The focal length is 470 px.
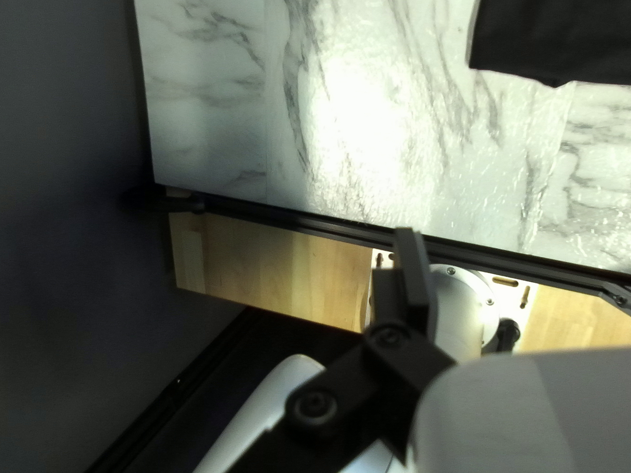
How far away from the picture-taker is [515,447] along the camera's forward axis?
0.202 ft

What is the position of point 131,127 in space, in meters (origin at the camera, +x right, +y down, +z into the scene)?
(-0.222, -0.133, 0.600)

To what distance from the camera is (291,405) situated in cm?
9.2

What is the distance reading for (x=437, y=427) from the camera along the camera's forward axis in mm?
67

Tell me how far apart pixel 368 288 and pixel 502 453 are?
520mm

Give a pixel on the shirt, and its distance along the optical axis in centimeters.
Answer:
[625,35], 36.4 centimeters

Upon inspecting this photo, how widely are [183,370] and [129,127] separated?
0.44 metres

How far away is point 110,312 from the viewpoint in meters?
0.64

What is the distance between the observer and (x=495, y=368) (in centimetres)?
7.2

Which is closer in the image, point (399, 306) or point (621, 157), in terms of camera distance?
point (399, 306)

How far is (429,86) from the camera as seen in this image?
1.499ft

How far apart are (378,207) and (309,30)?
0.642ft

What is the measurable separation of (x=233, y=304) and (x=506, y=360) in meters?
0.91

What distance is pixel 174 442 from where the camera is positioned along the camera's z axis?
0.74m

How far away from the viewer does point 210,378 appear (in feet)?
2.82

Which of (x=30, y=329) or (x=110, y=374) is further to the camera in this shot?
(x=110, y=374)

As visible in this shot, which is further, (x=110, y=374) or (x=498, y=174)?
(x=110, y=374)

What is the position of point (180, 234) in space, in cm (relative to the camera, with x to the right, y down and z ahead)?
(-18.2, -0.2, 66.3)
